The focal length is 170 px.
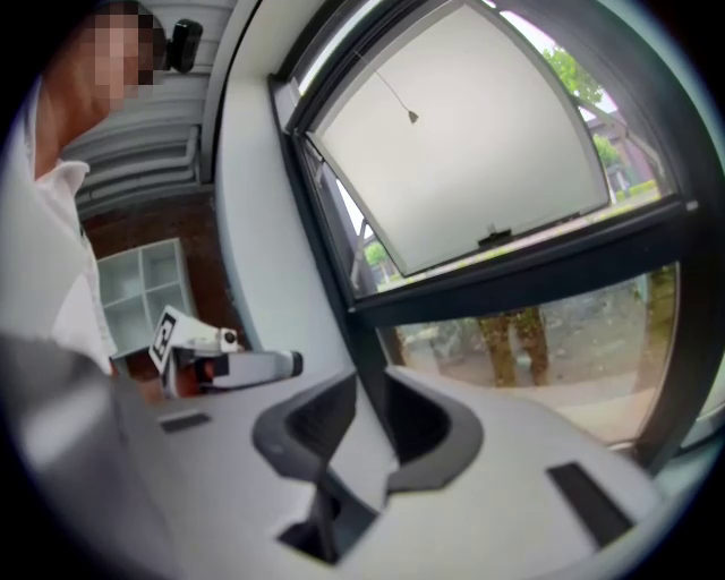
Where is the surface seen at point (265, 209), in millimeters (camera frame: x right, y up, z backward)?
(-338, 255, -488)

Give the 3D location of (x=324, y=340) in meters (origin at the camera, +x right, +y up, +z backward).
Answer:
(-0.138, -0.177, -0.524)

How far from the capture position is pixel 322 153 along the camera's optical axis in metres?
0.599

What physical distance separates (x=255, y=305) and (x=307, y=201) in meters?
0.397

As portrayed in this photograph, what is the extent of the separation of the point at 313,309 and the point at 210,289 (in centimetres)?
128.9

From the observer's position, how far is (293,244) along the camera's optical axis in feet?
1.754

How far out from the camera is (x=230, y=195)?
1.346ft

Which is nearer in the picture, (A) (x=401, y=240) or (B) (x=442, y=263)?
(B) (x=442, y=263)

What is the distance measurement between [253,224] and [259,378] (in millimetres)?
502

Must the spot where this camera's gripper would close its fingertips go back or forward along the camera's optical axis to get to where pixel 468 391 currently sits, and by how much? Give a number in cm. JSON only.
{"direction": "back", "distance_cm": 4.7}

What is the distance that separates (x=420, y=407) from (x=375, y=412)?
670 mm

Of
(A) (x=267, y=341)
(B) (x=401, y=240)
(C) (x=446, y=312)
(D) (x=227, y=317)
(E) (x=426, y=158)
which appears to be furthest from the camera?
(D) (x=227, y=317)

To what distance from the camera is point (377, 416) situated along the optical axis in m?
0.569

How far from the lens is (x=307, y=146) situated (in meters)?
0.575

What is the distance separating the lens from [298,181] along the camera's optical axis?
55.4cm

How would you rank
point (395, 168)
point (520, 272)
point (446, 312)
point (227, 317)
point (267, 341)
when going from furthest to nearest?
point (227, 317) → point (395, 168) → point (267, 341) → point (446, 312) → point (520, 272)

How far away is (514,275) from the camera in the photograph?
0.231 m

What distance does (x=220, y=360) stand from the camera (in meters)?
0.109

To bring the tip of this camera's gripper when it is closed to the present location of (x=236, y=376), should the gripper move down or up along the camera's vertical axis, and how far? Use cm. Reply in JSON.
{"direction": "down", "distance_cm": 2.1}

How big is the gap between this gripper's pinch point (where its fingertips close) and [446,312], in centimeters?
29.4

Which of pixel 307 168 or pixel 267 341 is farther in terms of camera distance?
pixel 307 168

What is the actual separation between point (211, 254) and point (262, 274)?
132.4 cm

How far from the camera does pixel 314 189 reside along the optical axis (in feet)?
1.777

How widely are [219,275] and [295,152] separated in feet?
4.138

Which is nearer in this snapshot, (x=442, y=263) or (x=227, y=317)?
(x=442, y=263)

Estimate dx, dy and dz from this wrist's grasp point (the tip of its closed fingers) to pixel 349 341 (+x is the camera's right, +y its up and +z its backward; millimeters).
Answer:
(-53, -134, -445)

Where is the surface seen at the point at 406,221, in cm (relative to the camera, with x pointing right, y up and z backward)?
(15.4, 25.5, -64.1)
